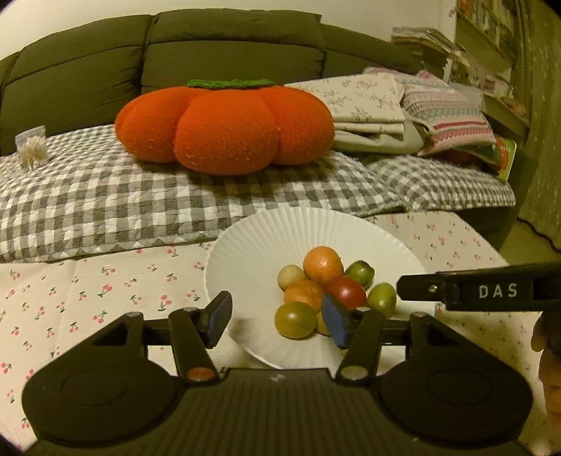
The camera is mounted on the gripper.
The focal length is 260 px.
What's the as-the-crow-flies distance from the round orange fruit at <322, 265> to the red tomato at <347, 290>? 3.5 cm
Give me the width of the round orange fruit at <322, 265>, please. 3.6 cm
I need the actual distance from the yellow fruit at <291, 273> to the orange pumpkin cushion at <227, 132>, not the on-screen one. 16.8 cm
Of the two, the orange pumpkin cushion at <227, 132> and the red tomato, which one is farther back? the orange pumpkin cushion
